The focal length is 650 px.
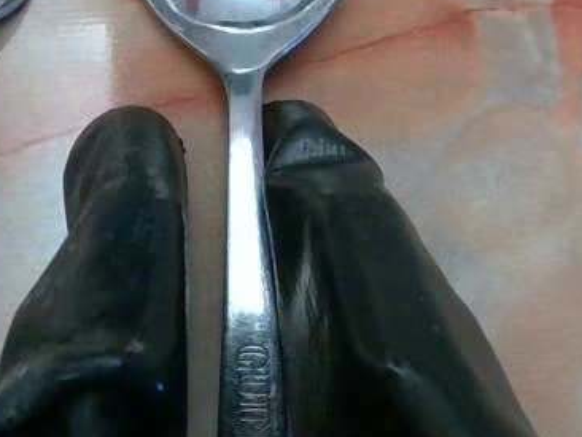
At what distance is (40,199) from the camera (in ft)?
0.313

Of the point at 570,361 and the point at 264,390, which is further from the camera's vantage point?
the point at 570,361

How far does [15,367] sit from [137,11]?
0.232 ft

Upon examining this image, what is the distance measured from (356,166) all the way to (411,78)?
3.4 centimetres

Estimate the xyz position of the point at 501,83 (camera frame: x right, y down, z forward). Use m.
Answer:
(0.037, -0.024, 0.121)

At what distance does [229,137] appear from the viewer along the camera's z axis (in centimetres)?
10.0

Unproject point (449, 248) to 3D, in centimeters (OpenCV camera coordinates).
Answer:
(2.5, 0.5, 10.8)

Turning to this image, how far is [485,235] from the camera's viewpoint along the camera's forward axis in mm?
110

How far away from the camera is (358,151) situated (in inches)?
3.84

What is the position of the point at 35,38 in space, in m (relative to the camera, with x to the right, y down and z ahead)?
(-0.043, -0.030, 0.102)

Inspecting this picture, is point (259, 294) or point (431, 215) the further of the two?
point (431, 215)

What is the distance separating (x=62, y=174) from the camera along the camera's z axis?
0.322 ft

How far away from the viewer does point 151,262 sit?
0.063 m

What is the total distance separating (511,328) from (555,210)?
23 millimetres

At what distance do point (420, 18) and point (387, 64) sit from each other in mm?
10

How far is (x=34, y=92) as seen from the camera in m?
0.101

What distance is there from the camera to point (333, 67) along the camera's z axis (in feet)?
0.391

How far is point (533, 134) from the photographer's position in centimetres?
12.0

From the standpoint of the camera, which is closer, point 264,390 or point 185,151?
point 264,390

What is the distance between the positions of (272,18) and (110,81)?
29mm

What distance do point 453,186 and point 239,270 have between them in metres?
0.044
